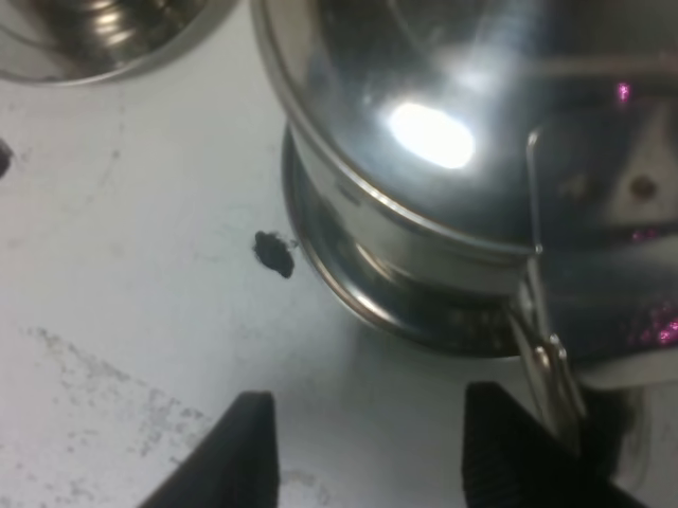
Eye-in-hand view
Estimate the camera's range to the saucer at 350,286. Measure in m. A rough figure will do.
About 0.16 meters
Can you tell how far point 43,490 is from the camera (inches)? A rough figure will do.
About 6 inches
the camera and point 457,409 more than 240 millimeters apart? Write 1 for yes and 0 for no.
0
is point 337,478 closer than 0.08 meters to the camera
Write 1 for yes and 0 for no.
0
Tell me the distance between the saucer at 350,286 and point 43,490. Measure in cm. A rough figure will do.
About 9 centimeters
